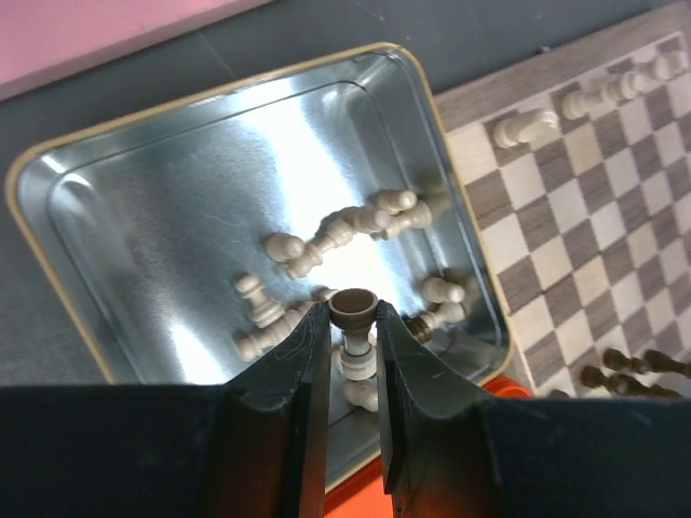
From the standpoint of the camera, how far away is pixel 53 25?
16.9 centimetres

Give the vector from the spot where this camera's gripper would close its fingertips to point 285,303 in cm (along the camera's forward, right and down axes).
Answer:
(8.6, -3.7, 0.5)

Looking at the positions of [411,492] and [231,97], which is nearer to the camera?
[411,492]

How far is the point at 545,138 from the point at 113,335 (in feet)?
0.93

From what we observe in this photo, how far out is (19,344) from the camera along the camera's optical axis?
0.19 m

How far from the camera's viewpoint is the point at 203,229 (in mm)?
217

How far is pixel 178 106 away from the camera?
6.42 inches

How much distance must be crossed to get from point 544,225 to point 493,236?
1.73 inches

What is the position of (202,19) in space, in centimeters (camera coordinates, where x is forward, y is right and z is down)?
(19.8, -7.1, -11.4)

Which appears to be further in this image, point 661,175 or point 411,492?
point 661,175

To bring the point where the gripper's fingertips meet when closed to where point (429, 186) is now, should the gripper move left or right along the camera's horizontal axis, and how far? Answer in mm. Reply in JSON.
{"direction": "right", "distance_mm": 44}

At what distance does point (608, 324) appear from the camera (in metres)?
0.31

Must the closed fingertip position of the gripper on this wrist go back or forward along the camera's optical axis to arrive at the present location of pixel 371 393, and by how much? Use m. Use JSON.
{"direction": "forward", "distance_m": 0.083}

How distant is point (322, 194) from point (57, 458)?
21.6cm

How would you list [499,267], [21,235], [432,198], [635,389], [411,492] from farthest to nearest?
[635,389] → [499,267] → [432,198] → [21,235] → [411,492]

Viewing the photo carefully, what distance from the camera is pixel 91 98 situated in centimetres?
19.8

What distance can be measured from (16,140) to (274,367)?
0.18 metres

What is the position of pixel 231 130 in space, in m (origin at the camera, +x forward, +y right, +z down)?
(0.221, -0.063, -0.068)

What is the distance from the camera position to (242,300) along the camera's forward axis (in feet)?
0.74

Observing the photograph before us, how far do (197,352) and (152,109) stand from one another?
120 millimetres

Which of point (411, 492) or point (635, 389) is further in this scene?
point (635, 389)

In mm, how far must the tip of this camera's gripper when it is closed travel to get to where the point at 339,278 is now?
98

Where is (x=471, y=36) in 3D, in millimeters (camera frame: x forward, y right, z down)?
(285, 82, -152)

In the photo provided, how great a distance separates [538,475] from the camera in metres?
0.03

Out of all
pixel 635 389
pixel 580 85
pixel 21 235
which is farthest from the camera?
pixel 635 389

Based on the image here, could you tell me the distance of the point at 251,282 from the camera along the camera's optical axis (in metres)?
0.22

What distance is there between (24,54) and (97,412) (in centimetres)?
19.6
